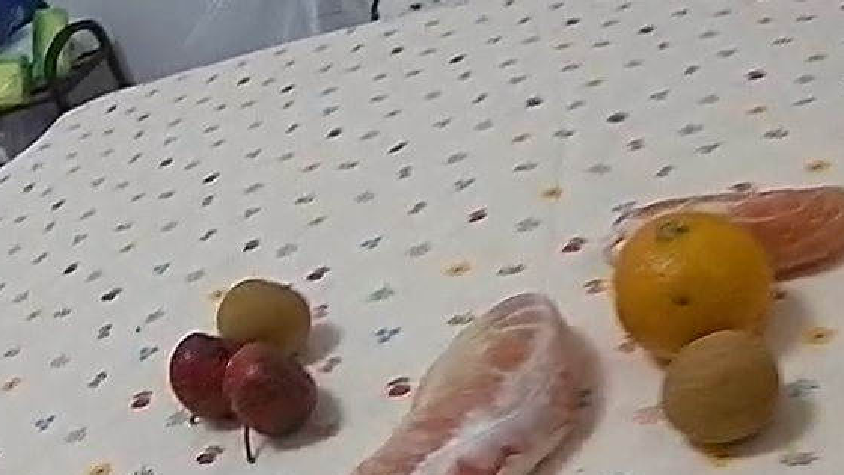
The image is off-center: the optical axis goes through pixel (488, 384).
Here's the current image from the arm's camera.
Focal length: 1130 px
[request] Locate the peeled pomelo wedge in 3D relative to the camera. Output x, y, z in inches, where the axes are x right, y down, z forward.
[reply] (-0.2, 0.8, 10.1)
[request] What are the camera-frame x, y, z coordinates of the kiwi, in inches? The axes are x right, y down, z forward.
[reply] (-2.7, -0.2, 12.8)
